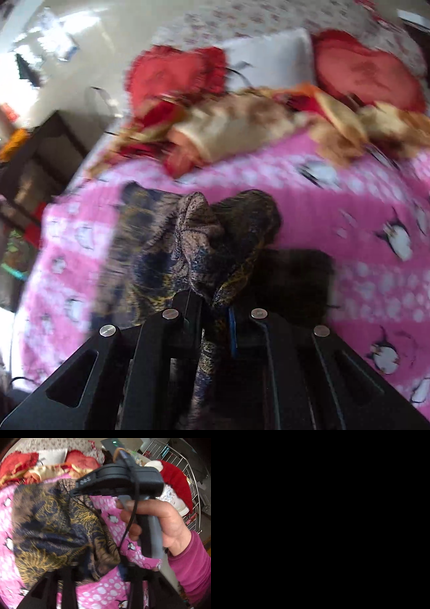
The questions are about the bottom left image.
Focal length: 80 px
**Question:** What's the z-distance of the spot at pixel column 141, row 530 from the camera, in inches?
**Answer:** It's about 3.9 in away.

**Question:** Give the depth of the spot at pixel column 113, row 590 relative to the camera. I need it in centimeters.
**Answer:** Around 15.9 cm.

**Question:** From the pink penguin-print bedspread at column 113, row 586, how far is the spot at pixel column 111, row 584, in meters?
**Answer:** It comes to 0.010 m.

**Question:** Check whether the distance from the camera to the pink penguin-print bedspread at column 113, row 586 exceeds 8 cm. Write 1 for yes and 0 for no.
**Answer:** 1

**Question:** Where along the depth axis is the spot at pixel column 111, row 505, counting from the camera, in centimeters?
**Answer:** 33.4 cm from the camera.

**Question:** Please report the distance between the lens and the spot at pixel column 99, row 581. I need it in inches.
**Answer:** 6.5 in from the camera.

